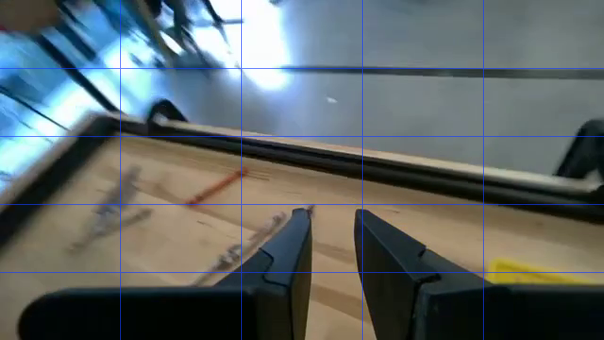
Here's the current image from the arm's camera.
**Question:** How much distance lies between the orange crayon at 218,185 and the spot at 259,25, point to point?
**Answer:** Approx. 2776 mm

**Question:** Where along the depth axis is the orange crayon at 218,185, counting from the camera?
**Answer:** Approx. 410 mm

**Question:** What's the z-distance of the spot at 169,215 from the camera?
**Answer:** Approx. 406 mm

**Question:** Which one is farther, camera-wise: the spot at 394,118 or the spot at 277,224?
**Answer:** The spot at 394,118

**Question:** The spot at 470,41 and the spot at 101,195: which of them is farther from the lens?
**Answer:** The spot at 470,41

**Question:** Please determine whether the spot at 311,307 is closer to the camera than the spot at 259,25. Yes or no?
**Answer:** Yes

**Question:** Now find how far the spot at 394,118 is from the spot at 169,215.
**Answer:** Approx. 1403 mm

